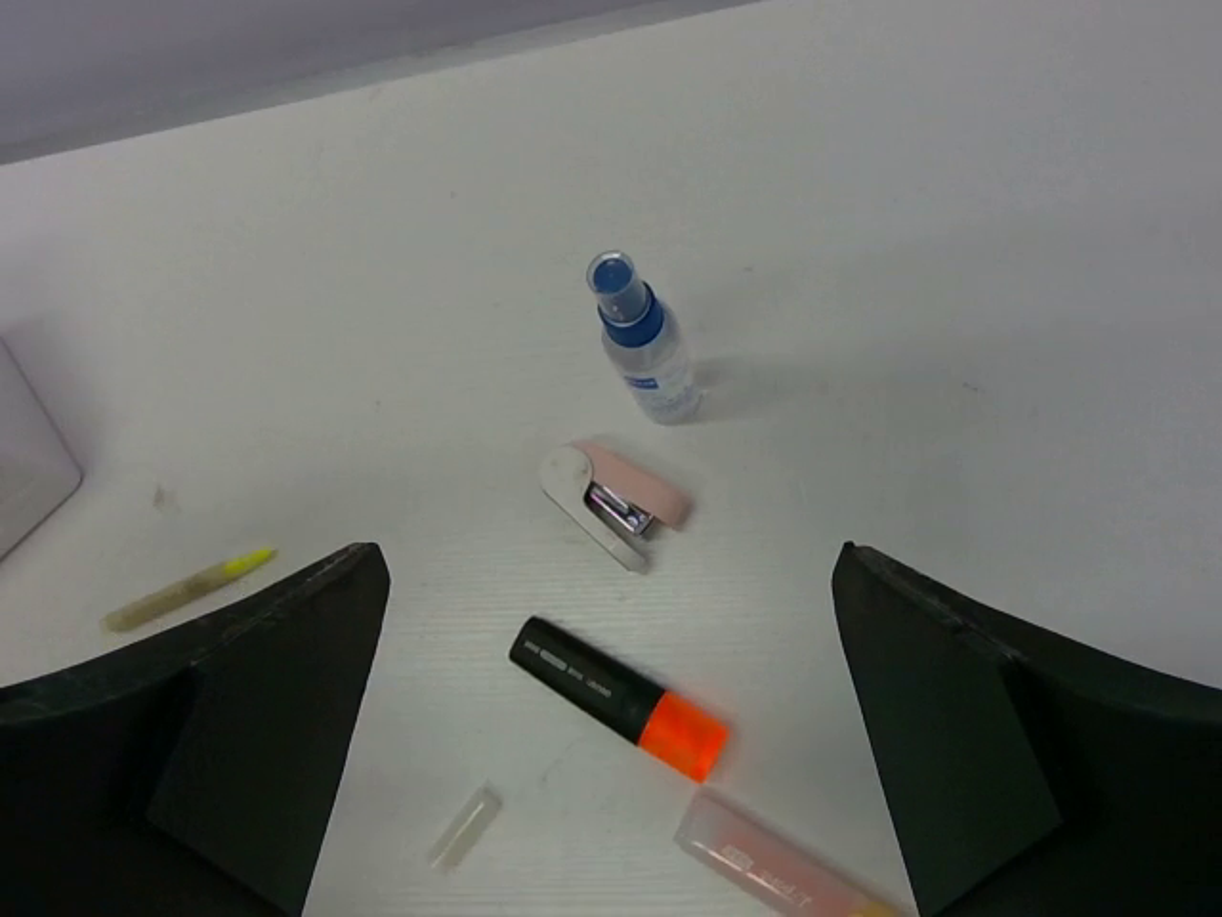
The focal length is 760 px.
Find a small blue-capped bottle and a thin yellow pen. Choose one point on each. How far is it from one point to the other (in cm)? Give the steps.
Small blue-capped bottle: pixel (640, 354), depth ≈ 29.4 cm
Thin yellow pen: pixel (188, 591), depth ≈ 41.1 cm
Gap in the image plane ≈ 26.9 cm
Depth gap = 41.1 - 29.4 = 11.7 cm
Straight-line distance = √(gap in the image plane² + depth gap²) = √(26.9² + 11.7²) = 29.3 cm
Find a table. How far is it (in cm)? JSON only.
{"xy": [991, 230], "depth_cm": 36.2}
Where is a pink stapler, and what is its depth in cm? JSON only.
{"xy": [613, 509], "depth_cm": 34.9}
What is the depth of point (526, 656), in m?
0.35
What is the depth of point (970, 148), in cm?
37.5
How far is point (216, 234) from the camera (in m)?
0.47
